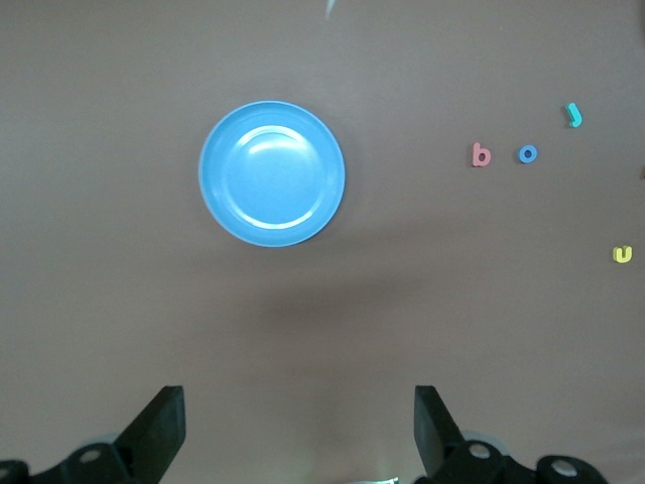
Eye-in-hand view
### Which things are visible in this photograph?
The photograph shows a blue plate, several small coloured letters and two black gripper parts on or above a greyish-brown surface.

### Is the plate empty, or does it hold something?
The plate is empty.

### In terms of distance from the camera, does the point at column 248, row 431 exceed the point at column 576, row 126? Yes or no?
Yes

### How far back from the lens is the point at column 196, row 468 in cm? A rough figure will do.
66 cm

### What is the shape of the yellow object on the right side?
Like the letter U

